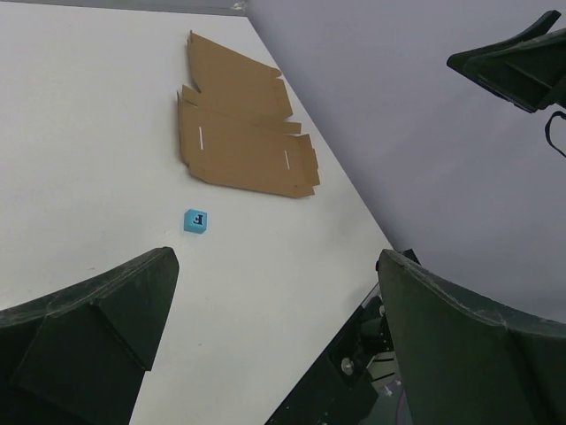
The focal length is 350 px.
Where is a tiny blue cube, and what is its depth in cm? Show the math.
Pixel: (195, 219)
Opposite edges: (184, 221), (206, 221)
Size in pixels = 206 − 184 = 22 px
True size ≈ 3.2 cm
Depth = focal length × true size / size in pixels = 350 × 3.2 / 22 = 50.9 cm
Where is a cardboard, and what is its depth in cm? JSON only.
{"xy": [226, 150], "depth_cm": 63.4}
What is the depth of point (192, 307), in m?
0.482
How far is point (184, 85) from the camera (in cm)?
61.1
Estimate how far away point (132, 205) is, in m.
0.486
